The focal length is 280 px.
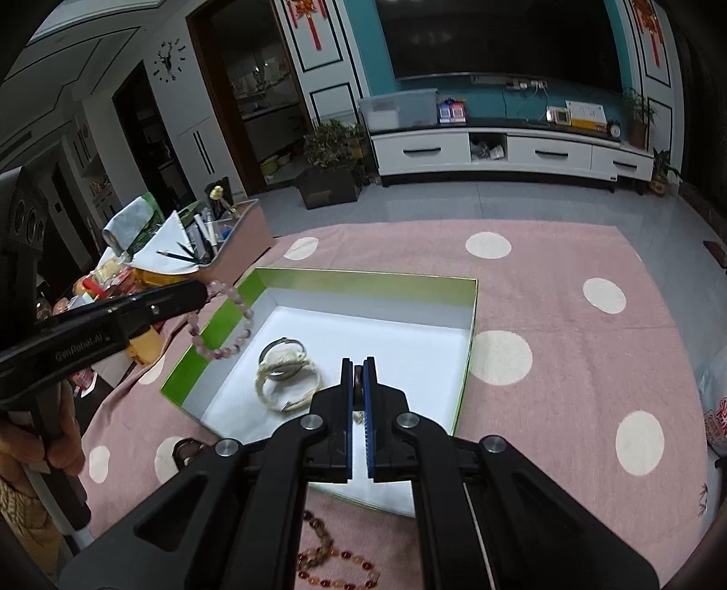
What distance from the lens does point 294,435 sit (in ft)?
0.235

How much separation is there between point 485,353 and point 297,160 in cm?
352.3

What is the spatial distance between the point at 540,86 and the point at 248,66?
3761 mm

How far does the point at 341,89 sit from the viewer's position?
159.1 cm

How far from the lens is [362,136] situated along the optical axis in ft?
5.605

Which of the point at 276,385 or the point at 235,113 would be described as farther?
the point at 235,113

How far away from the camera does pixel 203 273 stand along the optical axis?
43.6cm

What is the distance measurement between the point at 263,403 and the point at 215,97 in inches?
107.27

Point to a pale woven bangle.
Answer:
(291, 386)

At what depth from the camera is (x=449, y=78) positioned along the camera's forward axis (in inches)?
53.70

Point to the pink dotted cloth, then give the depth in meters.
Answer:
(568,363), 0.221 meters

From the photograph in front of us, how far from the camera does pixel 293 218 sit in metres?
1.771

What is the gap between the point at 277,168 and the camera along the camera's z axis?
120.95 inches

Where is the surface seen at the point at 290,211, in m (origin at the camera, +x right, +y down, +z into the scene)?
(-0.494, -0.592, 1.892)

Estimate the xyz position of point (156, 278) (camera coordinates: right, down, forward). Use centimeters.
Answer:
(-36.5, -2.9, 40.8)

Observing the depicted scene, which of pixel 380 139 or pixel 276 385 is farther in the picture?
pixel 380 139

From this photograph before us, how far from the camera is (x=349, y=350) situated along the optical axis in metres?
0.309

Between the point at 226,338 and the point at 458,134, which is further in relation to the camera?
the point at 458,134

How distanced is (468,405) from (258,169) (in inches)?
115.52
